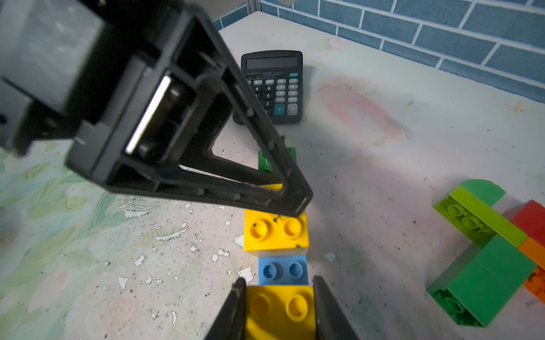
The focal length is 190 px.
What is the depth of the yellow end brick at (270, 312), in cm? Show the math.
True size ≈ 2.8 cm
Edge pixels: (246, 312), (314, 312)
Size in the image = 314 - 246 = 68 px
Depth = focal length × true size / size in the image = 190 × 2.8 / 68 = 7.8 cm
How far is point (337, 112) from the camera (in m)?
0.337
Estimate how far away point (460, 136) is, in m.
0.290
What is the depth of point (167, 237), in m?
0.241
